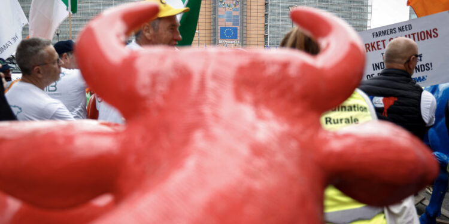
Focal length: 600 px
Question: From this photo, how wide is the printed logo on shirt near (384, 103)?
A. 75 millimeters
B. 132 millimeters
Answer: B. 132 millimeters

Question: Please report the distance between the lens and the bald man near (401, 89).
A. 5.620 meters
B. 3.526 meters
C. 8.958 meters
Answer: B. 3.526 meters

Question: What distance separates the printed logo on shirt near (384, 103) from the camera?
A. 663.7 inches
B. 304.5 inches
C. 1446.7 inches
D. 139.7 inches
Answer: D. 139.7 inches

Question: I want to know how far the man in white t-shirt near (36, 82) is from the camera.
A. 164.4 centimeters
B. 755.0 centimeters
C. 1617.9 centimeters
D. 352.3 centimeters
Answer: D. 352.3 centimeters

